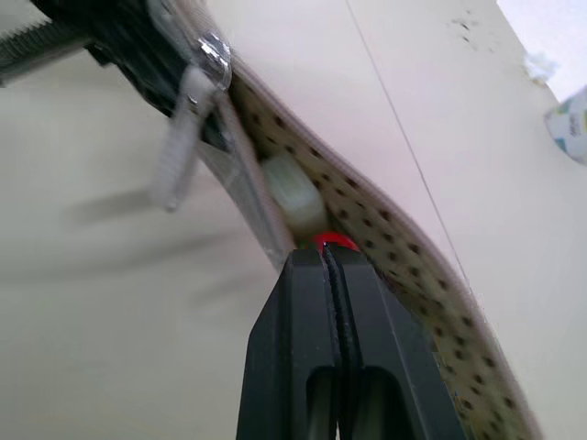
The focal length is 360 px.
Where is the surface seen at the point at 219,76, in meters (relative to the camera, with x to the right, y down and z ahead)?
(-0.020, -0.042, 0.105)

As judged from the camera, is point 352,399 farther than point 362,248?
No

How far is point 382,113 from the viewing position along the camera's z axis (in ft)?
1.222

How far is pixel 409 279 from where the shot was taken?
11.5 centimetres

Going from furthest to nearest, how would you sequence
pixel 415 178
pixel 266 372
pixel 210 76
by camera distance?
pixel 415 178
pixel 210 76
pixel 266 372

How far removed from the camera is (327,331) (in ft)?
0.207

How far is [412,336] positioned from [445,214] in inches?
12.31

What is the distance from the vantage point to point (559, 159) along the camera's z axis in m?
0.518

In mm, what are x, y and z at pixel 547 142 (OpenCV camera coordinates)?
(379, -114, 524)

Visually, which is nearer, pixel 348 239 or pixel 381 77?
pixel 348 239

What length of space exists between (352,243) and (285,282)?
47mm

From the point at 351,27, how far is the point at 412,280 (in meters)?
0.387

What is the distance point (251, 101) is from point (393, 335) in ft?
0.262

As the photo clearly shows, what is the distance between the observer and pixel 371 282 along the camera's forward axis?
73 mm

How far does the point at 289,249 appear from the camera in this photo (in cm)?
10.9

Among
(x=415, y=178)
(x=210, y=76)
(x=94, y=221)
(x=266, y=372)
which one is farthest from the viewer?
(x=415, y=178)

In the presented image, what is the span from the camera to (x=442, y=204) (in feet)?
1.157

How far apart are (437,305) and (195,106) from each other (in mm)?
98

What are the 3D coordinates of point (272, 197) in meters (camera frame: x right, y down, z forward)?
(-0.005, -0.007, 0.109)

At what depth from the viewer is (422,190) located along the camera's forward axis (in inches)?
13.70

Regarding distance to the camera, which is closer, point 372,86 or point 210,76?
point 210,76

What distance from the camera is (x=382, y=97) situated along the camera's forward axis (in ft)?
1.261

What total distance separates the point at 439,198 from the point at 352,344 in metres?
0.325
